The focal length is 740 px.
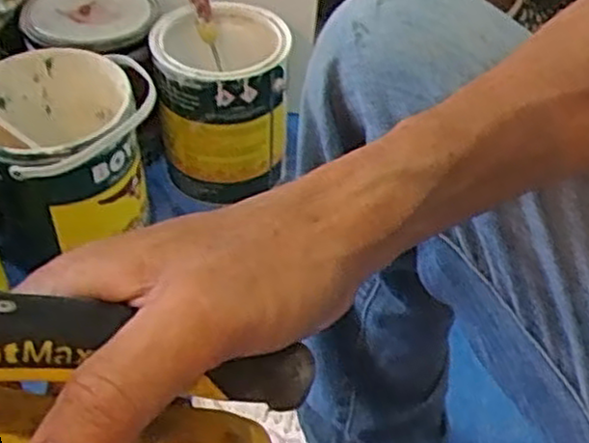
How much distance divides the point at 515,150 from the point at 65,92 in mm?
739

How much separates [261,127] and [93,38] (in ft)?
0.747

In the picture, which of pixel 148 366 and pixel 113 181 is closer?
pixel 148 366

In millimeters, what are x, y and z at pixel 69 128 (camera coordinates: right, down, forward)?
(-284, -117, 940)

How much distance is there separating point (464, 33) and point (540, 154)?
9.7 cm

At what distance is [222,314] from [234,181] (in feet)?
2.556

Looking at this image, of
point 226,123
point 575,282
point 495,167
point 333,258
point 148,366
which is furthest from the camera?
point 226,123

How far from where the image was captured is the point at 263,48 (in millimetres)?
983

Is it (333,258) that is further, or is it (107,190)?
(107,190)

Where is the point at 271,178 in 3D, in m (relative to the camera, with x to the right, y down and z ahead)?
(-0.031, -0.058, 0.981)

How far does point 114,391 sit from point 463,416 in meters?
0.653

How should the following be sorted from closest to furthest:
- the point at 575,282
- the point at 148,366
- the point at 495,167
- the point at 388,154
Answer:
the point at 148,366 < the point at 388,154 < the point at 495,167 < the point at 575,282

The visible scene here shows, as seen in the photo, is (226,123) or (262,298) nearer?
(262,298)

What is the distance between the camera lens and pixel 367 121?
0.379 meters

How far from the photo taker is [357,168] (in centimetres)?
23.6

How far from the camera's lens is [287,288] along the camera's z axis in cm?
19.9

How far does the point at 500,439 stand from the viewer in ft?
2.487

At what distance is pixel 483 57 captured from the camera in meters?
0.354

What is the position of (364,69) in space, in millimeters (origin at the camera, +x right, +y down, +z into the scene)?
(35, -75, 365)

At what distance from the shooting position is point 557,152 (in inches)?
11.42

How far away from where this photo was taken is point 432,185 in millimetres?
245

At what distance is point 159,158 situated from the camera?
1.031m

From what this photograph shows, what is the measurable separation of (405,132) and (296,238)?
0.064 m
